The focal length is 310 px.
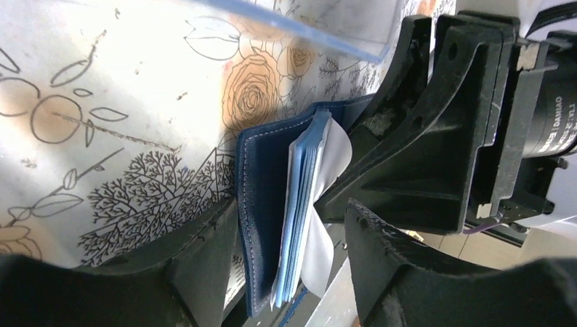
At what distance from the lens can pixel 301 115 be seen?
0.174 meters

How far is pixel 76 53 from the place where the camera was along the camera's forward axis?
0.080m

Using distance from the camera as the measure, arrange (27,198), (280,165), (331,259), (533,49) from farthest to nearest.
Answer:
(331,259) → (280,165) → (533,49) → (27,198)

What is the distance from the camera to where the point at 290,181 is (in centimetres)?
15.4

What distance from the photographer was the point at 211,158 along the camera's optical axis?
132mm

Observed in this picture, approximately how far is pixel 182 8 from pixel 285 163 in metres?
0.090

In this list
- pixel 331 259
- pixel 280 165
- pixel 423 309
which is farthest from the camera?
pixel 331 259

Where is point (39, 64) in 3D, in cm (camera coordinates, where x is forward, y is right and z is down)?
(7.4, -5.9, -2.3)

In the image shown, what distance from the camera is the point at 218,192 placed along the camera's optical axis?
143mm

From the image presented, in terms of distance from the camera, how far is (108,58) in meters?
0.086

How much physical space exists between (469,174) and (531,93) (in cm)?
4.2

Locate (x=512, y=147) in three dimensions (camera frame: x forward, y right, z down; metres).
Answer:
(0.141, 0.104, -0.007)

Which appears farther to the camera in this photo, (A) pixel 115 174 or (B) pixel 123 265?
(A) pixel 115 174

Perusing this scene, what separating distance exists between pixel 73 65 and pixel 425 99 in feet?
0.438

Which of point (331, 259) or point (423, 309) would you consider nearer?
point (423, 309)

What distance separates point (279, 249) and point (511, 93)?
0.139 m

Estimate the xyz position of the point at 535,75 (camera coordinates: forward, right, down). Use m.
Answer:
(0.124, 0.101, -0.036)

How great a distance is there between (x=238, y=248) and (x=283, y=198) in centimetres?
3.7

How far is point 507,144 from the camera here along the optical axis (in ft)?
0.460

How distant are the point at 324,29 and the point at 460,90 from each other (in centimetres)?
7.9

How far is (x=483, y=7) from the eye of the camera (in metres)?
0.142

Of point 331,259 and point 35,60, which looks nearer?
point 35,60

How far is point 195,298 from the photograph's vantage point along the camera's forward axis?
88 millimetres
